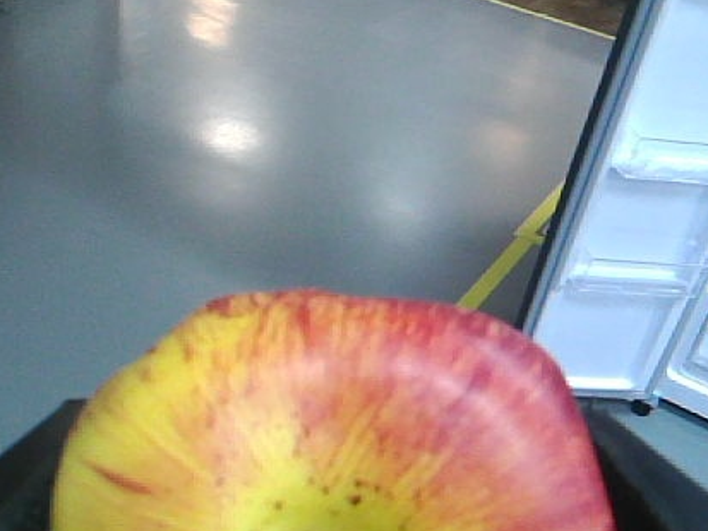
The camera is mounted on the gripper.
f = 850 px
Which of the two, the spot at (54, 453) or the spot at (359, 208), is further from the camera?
spot at (359, 208)
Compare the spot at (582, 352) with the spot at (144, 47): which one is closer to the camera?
spot at (582, 352)
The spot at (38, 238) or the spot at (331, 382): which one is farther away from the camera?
spot at (38, 238)
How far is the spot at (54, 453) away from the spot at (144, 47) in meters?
3.67
